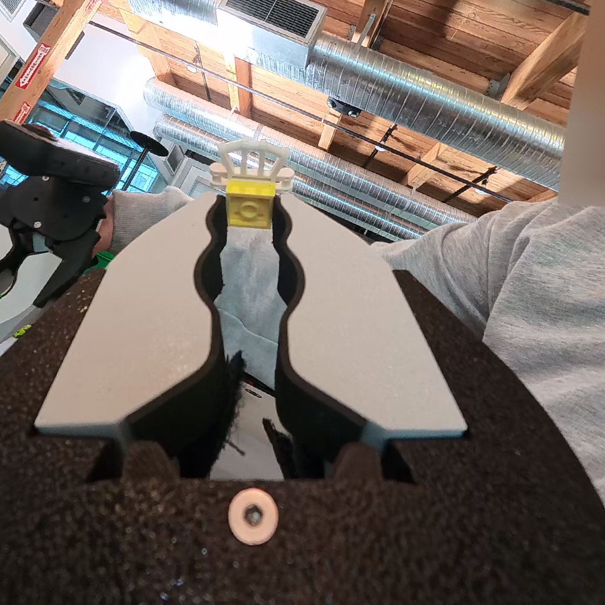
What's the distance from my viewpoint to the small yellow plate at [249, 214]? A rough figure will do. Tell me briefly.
Approximately 5 inches.
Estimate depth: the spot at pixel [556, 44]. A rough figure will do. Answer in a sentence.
That's 104 inches.
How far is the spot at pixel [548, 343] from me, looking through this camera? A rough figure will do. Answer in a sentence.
It's 12 inches away.
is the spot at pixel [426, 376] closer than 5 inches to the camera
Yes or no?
Yes
